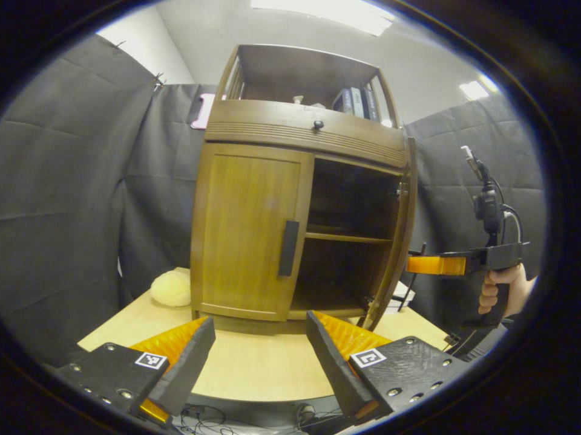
In this image, which is closer: pixel [327, 188] or pixel [282, 243]? Answer: pixel [282, 243]
In this image, which is closer: pixel [358, 252] or pixel [160, 338]? Answer: pixel [160, 338]
In this image, which is closer: pixel [375, 190] or pixel [153, 344]? Answer: pixel [153, 344]
does the camera sit more than 60 centimetres from pixel [358, 183] Answer: yes
What's the spatial distance between pixel [282, 243] and pixel [375, 190]? Answer: 46 centimetres
